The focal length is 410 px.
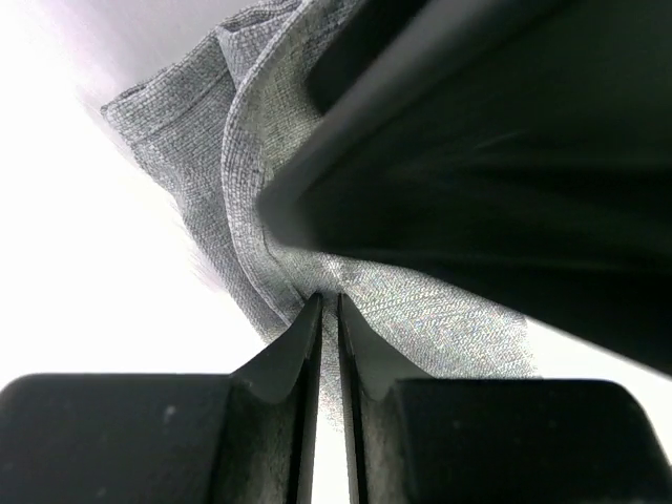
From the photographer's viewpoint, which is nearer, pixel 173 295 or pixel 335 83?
pixel 335 83

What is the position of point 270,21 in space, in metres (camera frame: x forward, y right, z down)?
(0.103, -0.017, -0.059)

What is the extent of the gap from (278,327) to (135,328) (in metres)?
0.051

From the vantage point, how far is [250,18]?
0.105m

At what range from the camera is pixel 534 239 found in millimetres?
61

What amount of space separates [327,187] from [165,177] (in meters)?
0.073

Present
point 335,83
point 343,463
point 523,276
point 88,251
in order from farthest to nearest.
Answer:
point 343,463, point 88,251, point 335,83, point 523,276

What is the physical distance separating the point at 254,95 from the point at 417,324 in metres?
0.095

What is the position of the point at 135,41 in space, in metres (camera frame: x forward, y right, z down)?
(0.107, -0.053, -0.056)

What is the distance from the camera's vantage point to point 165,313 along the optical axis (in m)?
0.146

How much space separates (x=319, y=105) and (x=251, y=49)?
0.072ft

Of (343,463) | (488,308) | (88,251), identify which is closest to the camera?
(88,251)

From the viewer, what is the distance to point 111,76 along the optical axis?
0.110m

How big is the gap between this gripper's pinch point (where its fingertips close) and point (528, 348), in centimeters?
8.4

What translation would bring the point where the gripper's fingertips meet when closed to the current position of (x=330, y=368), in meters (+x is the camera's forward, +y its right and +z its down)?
(0.013, 0.001, 0.026)

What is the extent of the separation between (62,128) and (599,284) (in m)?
0.132

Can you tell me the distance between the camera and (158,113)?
108 millimetres

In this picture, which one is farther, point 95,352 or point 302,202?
point 95,352

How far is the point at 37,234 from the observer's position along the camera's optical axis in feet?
0.409

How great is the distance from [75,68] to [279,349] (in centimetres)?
9.1

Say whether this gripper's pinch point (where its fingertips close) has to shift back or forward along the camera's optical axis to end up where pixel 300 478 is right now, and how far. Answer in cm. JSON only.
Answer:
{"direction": "back", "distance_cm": 7.9}

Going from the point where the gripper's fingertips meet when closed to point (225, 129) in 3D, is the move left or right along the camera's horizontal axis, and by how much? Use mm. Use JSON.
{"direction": "left", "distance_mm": 25}

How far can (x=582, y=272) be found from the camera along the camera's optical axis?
0.201ft

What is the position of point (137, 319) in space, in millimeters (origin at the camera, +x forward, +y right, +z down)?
(145, -71, 23)

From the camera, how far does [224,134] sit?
107 millimetres

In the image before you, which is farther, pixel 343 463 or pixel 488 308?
pixel 343 463

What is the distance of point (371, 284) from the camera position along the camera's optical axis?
0.142 meters
